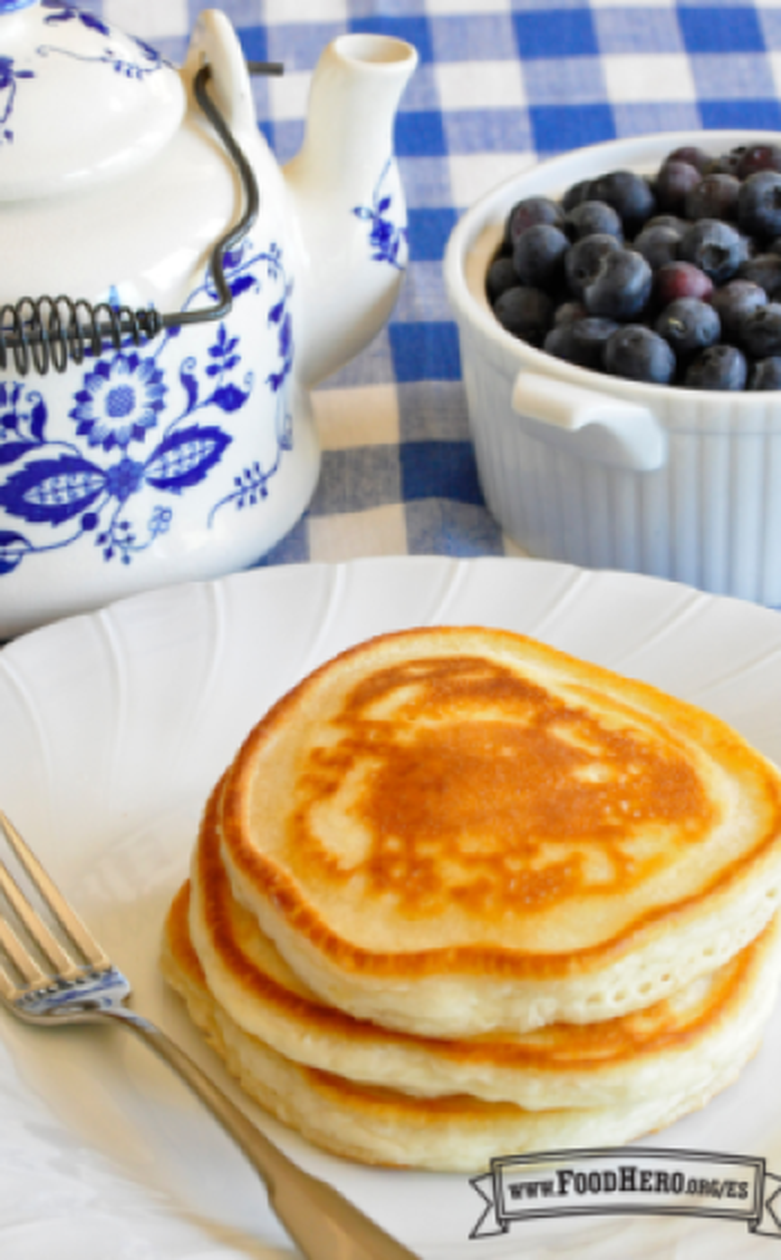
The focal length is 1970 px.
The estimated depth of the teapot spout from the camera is 18.2 in.
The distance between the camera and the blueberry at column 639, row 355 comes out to 16.7 in.
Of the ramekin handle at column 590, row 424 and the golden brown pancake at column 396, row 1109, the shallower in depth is the golden brown pancake.
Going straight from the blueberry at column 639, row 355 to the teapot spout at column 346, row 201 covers 3.3 in.
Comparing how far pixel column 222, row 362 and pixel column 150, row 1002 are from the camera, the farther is pixel column 222, row 362.
